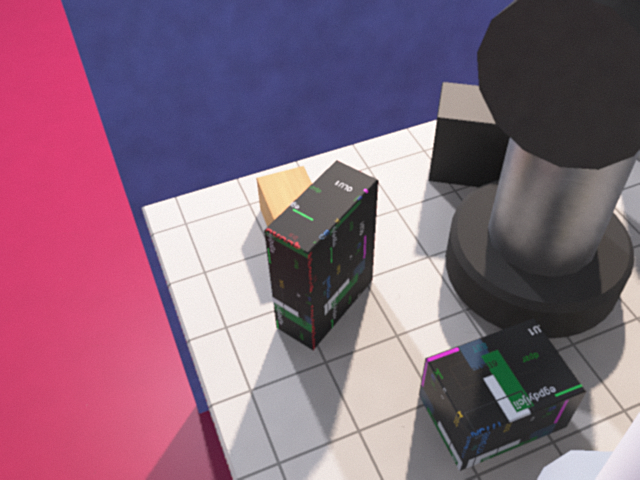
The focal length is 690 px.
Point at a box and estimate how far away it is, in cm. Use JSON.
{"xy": [322, 252], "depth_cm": 36.5}
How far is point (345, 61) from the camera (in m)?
0.865
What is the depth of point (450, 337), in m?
0.426
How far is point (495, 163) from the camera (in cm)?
48.9
